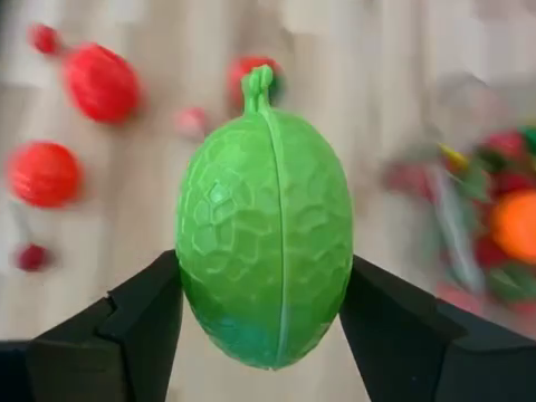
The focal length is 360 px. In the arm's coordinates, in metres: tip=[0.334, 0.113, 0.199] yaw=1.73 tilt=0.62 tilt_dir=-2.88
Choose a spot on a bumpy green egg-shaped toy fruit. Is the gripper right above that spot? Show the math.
Bumpy green egg-shaped toy fruit: pixel (264, 223)
Spot straight below the gripper: (258, 267)
Error right in the picture ≈ 0.001 m
Error up in the picture ≈ 0.006 m
Picture right, in the arm's axes = (cos(yaw), sin(yaw)) = (cos(1.73), sin(1.73)) = (-0.159, 0.987)
Picture up, in the arm's axes = (-sin(yaw), cos(yaw)) = (-0.987, -0.159)
Move = error right × picture right + error up × picture up = 0.001 × (-0.159, 0.987) + 0.006 × (-0.987, -0.159) = (-0.006, 0.000) m
New position = tip + move = (0.334, 0.113) + (-0.006, 0.000) = (0.328, 0.113) m
Length of the move = √((-0.006)² + 0.000²) = 0.006 m
Lined up (within 0.02 m)? 0.006 < 0.02, so yes
